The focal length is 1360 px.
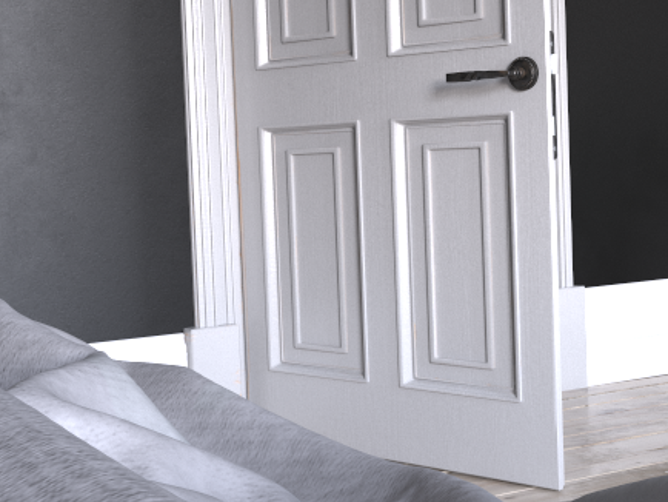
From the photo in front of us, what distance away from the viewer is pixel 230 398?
1.05 metres

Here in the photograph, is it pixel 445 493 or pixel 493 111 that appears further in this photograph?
pixel 493 111

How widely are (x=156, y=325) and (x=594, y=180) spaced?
167 cm

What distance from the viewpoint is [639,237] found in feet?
15.7

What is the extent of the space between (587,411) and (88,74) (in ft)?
5.95

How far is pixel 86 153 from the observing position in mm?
3693

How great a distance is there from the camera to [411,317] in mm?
3552

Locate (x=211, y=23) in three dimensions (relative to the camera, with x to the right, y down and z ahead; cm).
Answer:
(-35, -65, 387)

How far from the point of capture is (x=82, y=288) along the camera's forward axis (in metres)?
3.71

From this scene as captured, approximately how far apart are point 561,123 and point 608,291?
61 cm

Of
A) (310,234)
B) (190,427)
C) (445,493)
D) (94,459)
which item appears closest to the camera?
(94,459)

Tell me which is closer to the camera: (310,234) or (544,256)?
(544,256)

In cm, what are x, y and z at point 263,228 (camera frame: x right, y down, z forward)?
(-20, -6, 387)

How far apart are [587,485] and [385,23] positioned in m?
1.25

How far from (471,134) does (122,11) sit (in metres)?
1.06

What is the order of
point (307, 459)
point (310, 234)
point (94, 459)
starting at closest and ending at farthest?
point (94, 459) < point (307, 459) < point (310, 234)

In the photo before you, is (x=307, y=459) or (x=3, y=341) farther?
(x=3, y=341)

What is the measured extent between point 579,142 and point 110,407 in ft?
12.7

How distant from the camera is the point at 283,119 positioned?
3785mm

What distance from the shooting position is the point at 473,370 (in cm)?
343

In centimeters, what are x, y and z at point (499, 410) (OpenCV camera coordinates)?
(40, 39, 336)

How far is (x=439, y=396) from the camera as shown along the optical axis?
348cm

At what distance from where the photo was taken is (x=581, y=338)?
4.59 meters
